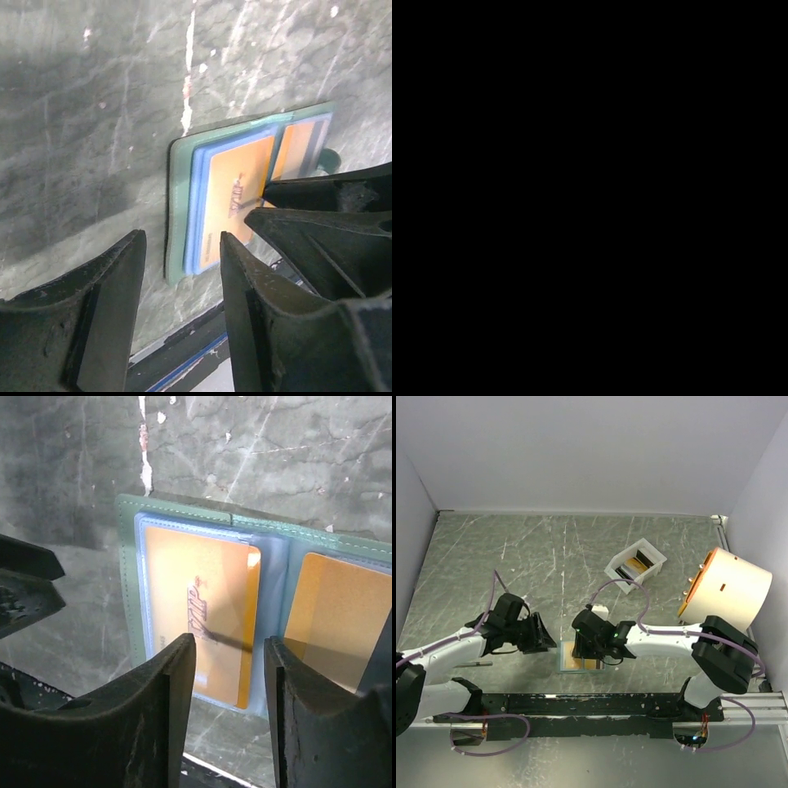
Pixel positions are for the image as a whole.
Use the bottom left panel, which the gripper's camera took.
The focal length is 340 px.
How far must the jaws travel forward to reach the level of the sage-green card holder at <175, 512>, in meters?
Roughly 0.045 meters.
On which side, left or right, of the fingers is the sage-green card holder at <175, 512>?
Left, no doubt.
